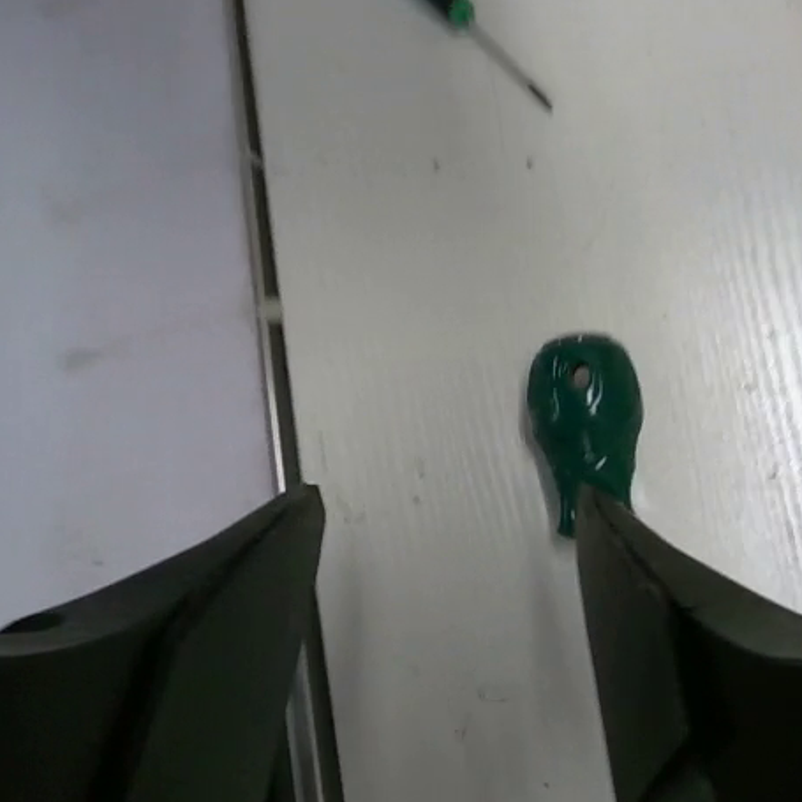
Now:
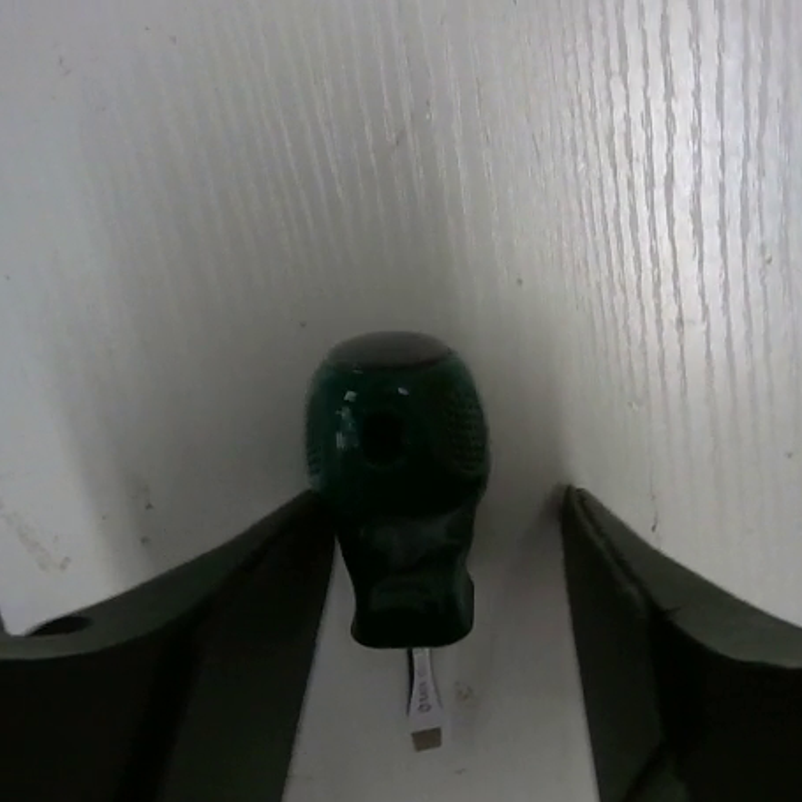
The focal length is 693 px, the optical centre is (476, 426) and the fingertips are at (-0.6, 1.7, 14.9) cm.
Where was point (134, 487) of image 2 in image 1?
[413, 464]
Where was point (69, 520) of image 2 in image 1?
[368, 489]
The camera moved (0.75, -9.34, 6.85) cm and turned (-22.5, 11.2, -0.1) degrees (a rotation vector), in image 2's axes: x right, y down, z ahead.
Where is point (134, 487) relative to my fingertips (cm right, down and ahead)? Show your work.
Match in image 1: (413, 464)
Lens distortion: small
With the camera's turn undone = (413, 464) rotated by (22.5, -11.2, 0.1) degrees = (262, 177)
Shift in y = 177 - 487 = -310 px
Pixels from centre = 177 - 426 = -249 px
Depth = (focal length · move down - pixels from centre · move ahead) / shift = (693 · (-9.34) - (-249) · 6.85) / (-310) = (-6472.62 - (-1705.65)) / (-310) = -4766.97 / (-310) = 15.4 cm
Right of the camera = (x - centre x) · depth / focal length = (134 - 476) · 15.4 / 693 = -7.6 cm
Down from the camera = (y - centre y) · depth / focal length = (487 - 426) · 15.4 / 693 = 1.4 cm
Offset = (right, down, depth) - fingertips = (-7.6, 1.4, 15.4) - (-0.6, 1.7, 14.9) = (-7.0, -0.3, 0.5) cm
Would closing now pinch that exact spot? no
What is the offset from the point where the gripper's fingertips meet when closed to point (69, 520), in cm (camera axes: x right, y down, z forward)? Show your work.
Match in image 1: (368, 489)
Lens distortion: small
With the camera's turn undone = (368, 489) rotated by (22.5, -11.2, 0.1) degrees = (213, 205)
Shift in y = 205 - 520 = -315 px
Pixels from centre = 205 - 426 = -221 px
Depth = (focal length · move down - pixels from centre · move ahead) / shift = (693 · (-9.34) - (-221) · 6.85) / (-315) = (-6472.62 - (-1513.85)) / (-315) = -4958.77 / (-315) = 15.7 cm
Right of the camera = (x - centre x) · depth / focal length = (69 - 476) · 15.7 / 693 = -9.2 cm
Down from the camera = (y - centre y) · depth / focal length = (520 - 426) · 15.7 / 693 = 2.1 cm
Offset = (right, down, depth) - fingertips = (-9.2, 2.1, 15.7) - (-0.6, 1.7, 14.9) = (-8.6, 0.4, 0.8) cm
Would closing now pinch that exact spot? no
